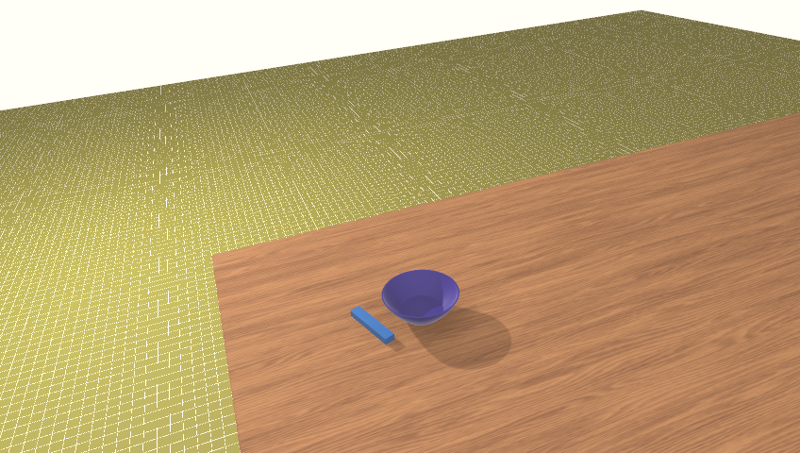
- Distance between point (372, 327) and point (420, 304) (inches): 3
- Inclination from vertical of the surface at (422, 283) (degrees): 37
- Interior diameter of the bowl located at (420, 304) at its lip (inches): 4
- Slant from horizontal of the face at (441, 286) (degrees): 54
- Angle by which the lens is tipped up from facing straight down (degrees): 59
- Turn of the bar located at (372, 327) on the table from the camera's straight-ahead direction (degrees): 37
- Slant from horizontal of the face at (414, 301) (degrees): 1
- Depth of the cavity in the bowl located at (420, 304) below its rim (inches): 1
